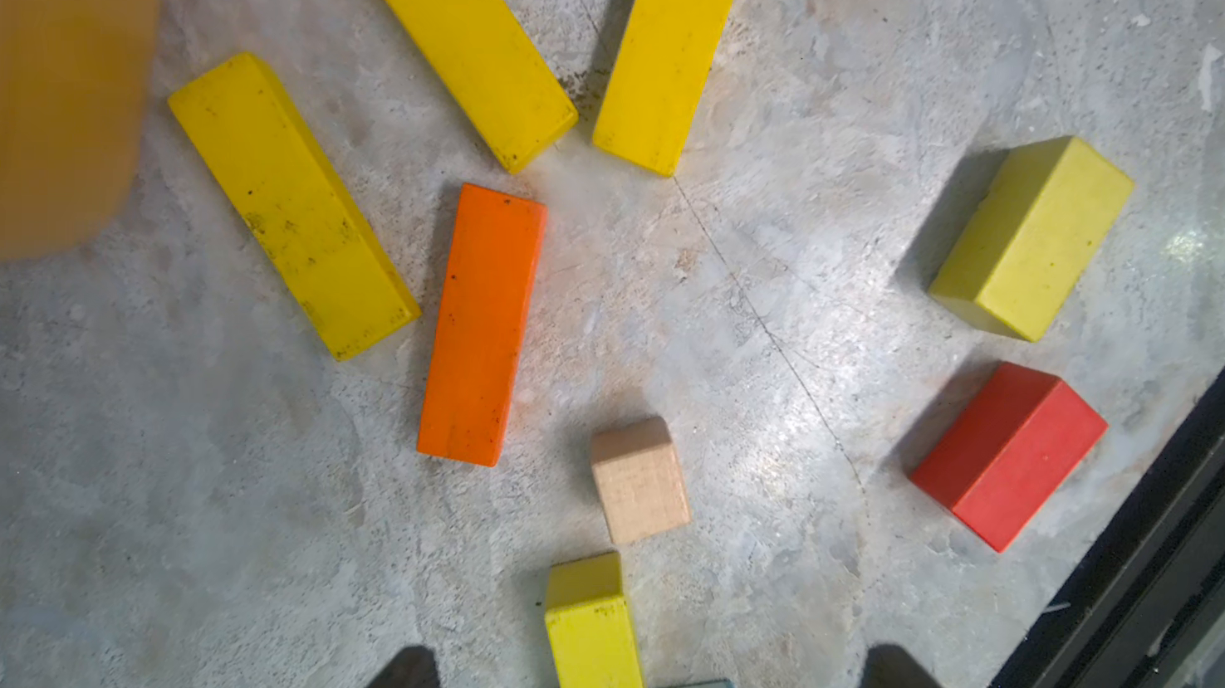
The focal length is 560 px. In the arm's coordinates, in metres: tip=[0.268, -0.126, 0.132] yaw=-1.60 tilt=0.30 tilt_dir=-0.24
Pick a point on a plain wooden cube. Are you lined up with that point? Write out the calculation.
Plain wooden cube: pixel (640, 479)
Where the gripper would land: (632, 454)
Offset right in the picture ≈ 0.003 m
Offset up in the picture ≈ -0.008 m
Picture right, in the arm's axes = (cos(yaw), sin(yaw)) = (cos(-1.60), sin(-1.60)) = (-0.029, -1.000)
Picture up, in the arm's axes = (-sin(yaw), cos(yaw)) = (1.000, -0.029)
Move = offset right · picture right + offset up · picture up = 0.003 · (-0.029, -1.000) + (-0.008) · (1.000, -0.029) = (-0.008, -0.003) m
Target = tip + move = (0.268, -0.126) + (-0.008, -0.003) = (0.260, -0.129) m
Length of the move = √((-0.008)² + (-0.003)²) = 0.009 m
Lined up (within 0.02 m)? 0.009 < 0.02, so yes
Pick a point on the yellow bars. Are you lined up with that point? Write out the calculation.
Yellow bars: pixel (443, 2)
Where the gripper would land: (632, 454)
Offset right in the picture ≈ -0.056 m
Offset up in the picture ≈ 0.133 m
Picture right, in the arm's axes = (cos(yaw), sin(yaw)) = (cos(-1.60), sin(-1.60)) = (-0.029, -1.000)
Picture up, in the arm's axes = (-sin(yaw), cos(yaw)) = (1.000, -0.029)
Move = offset right · picture right + offset up · picture up = -0.056 · (-0.029, -1.000) + 0.133 · (1.000, -0.029) = (0.135, 0.052) m
Target = tip + move = (0.268, -0.126) + (0.135, 0.052) = (0.403, -0.074) m
Length of the move = √(0.135² + 0.052²) = 0.145 m
Lined up (within 0.02 m)? 0.145 ≥ 0.02, so no
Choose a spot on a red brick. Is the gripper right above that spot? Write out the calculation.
Red brick: pixel (1008, 454)
Where the gripper would land: (632, 454)
Offset right in the picture ≈ 0.134 m
Offset up in the picture ≈ -0.005 m
Picture right, in the arm's axes = (cos(yaw), sin(yaw)) = (cos(-1.60), sin(-1.60)) = (-0.029, -1.000)
Picture up, in the arm's axes = (-sin(yaw), cos(yaw)) = (1.000, -0.029)
Move = offset right · picture right + offset up · picture up = 0.134 · (-0.029, -1.000) + (-0.005) · (1.000, -0.029) = (-0.009, -0.134) m
Target = tip + move = (0.268, -0.126) + (-0.009, -0.134) = (0.259, -0.260) m
Length of the move = √((-0.009)² + (-0.134)²) = 0.134 m
Lined up (within 0.02 m)? 0.134 ≥ 0.02, so no
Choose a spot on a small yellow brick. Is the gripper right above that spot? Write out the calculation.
Small yellow brick: pixel (597, 656)
Where the gripper would land: (632, 454)
Offset right in the picture ≈ -0.012 m
Offset up in the picture ≈ -0.069 m
Picture right, in the arm's axes = (cos(yaw), sin(yaw)) = (cos(-1.60), sin(-1.60)) = (-0.029, -1.000)
Picture up, in the arm's axes = (-sin(yaw), cos(yaw)) = (1.000, -0.029)
Move = offset right · picture right + offset up · picture up = -0.012 · (-0.029, -1.000) + (-0.069) · (1.000, -0.029) = (-0.069, 0.014) m
Target = tip + move = (0.268, -0.126) + (-0.069, 0.014) = (0.199, -0.112) m
Length of the move = √((-0.069)² + 0.014²) = 0.070 m
Lined up (within 0.02 m)? 0.070 ≥ 0.02, so no
